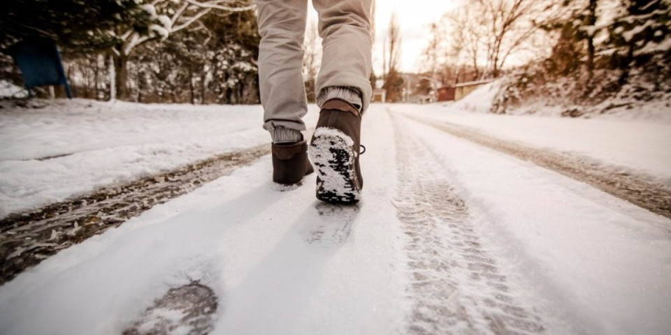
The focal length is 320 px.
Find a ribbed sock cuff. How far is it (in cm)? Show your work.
Position in the image: (341, 95)
Opposite edges: (319, 94), (362, 98)
Apparent span = √((362 − 319)² + (98 − 94)²) = 43 px
True span ≈ 11.2 cm
Distance from the camera = focal length × true span / apparent span = 320 × 11.2 / 43 = 83.3 cm
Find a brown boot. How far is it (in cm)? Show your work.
Position in the image: (337, 153)
Opposite edges: (336, 99), (339, 202)
Apparent span = √((339 − 336)² + (202 − 99)²) = 103 px
True span ≈ 24.6 cm
Distance from the camera = focal length × true span / apparent span = 320 × 24.6 / 103 = 76.4 cm
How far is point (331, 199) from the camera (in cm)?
77.7
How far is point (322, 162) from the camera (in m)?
0.74
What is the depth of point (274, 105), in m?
0.89
